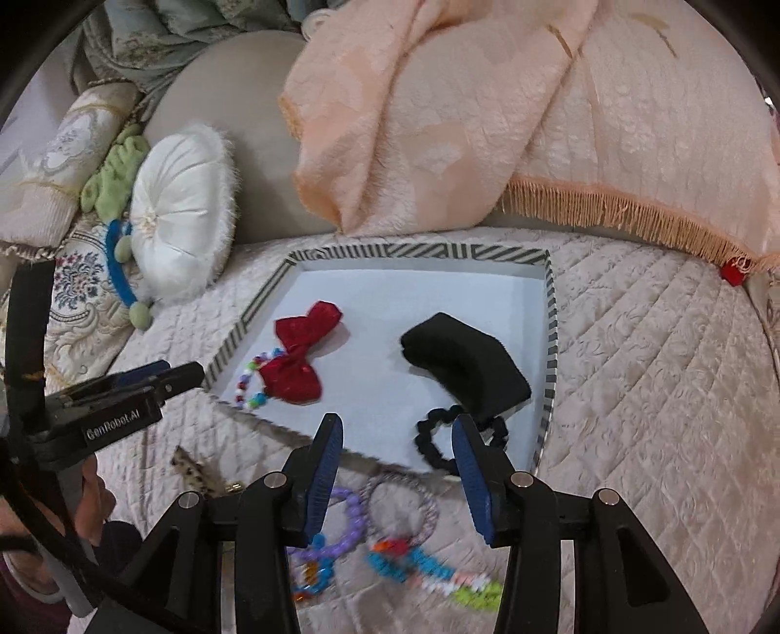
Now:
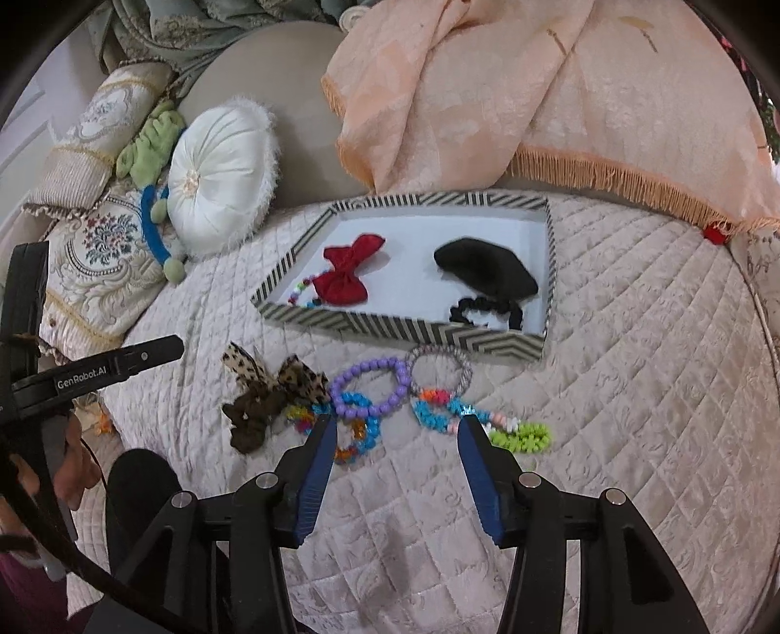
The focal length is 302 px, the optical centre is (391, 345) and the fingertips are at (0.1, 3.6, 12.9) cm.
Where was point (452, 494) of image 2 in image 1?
out of view
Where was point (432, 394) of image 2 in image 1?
[389, 544]
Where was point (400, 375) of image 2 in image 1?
[354, 515]
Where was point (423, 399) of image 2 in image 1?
[379, 547]
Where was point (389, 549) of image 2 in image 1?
out of view
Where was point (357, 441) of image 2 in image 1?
[309, 585]
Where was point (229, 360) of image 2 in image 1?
[177, 465]
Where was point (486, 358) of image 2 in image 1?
[456, 493]
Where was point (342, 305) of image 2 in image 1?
[293, 402]
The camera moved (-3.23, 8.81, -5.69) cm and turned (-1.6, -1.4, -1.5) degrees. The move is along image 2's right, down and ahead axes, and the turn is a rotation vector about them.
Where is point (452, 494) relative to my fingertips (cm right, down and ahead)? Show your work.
Same point in image 1: out of view, so can't triangulate
Depth by eye ≈ 18.5 cm
Right of the camera ≈ 4.1 cm
Down from the camera ≈ 10.2 cm
Offset = (right, down, depth) − fingertips = (4.1, 10.2, 18.5) − (0.1, 3.6, 12.9) = (4.0, 6.6, 5.6) cm
Between the fingers? no
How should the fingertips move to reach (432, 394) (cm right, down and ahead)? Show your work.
Same point in image 1: (389, 544)
Lens distortion: too large to triangulate
Depth by eye ≈ 22.2 cm
Right of the camera = (x − centre x) × depth / focal length = (432 − 391) × 22.2 / 302 = 3.0 cm
Down from the camera = (y − centre y) × depth / focal length = (394 − 345) × 22.2 / 302 = 3.6 cm
Offset = (right, down, depth) − fingertips = (3.0, 3.6, 22.2) − (0.1, 3.6, 12.9) = (2.9, 0.0, 9.3) cm
Between the fingers? no
